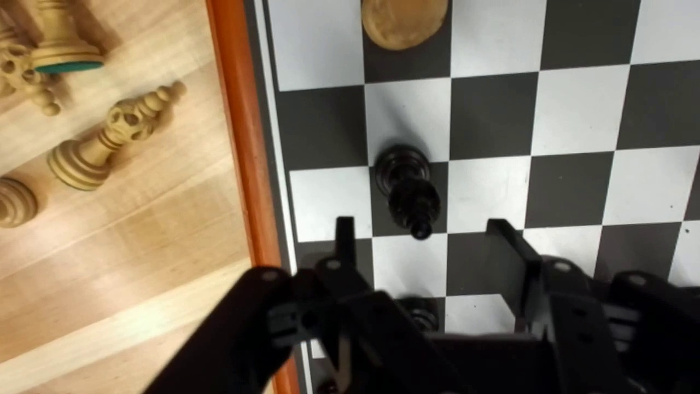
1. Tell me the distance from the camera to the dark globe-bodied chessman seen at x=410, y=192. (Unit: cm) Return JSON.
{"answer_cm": 14.7}
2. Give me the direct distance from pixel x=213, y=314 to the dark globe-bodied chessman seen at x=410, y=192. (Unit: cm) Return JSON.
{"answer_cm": 8.0}
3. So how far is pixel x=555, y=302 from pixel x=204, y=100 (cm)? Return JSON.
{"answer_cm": 18.3}
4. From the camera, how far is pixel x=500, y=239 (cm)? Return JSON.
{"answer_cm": 15.5}
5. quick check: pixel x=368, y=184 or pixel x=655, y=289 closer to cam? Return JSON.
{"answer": "pixel x=655, y=289"}
